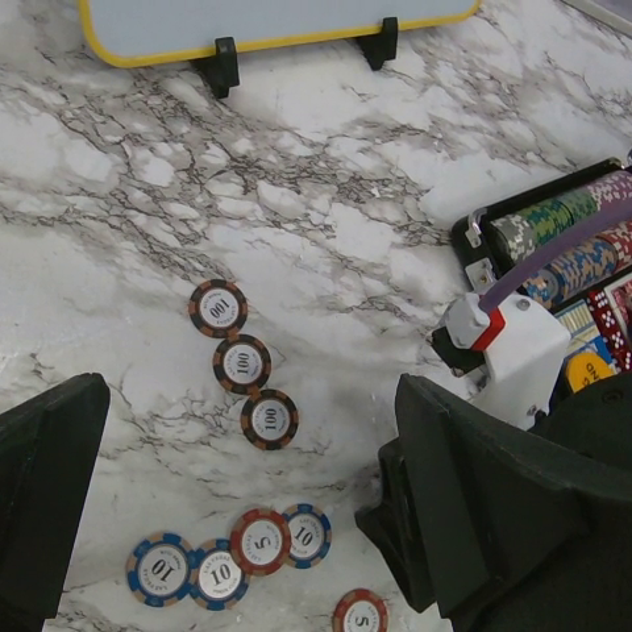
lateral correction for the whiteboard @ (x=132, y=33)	left by 8 centimetres
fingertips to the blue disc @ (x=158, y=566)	20 centimetres
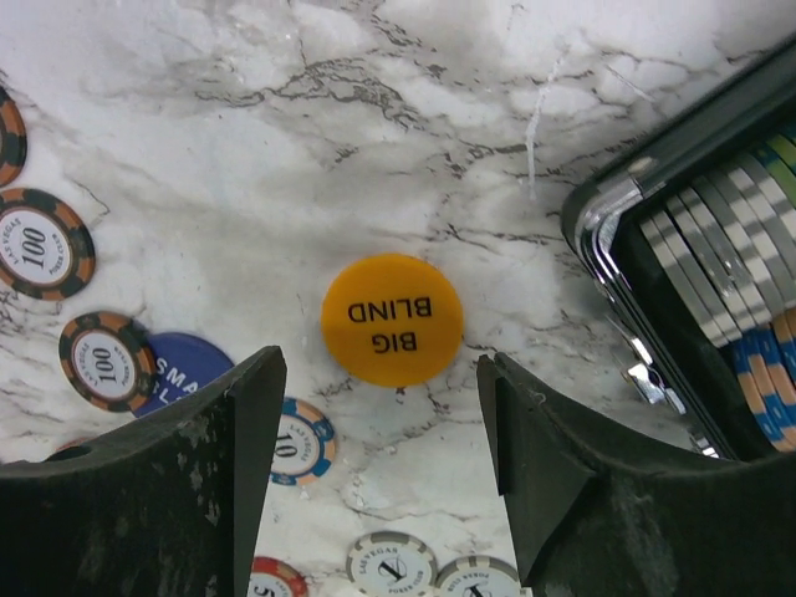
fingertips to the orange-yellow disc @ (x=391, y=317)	2 centimetres
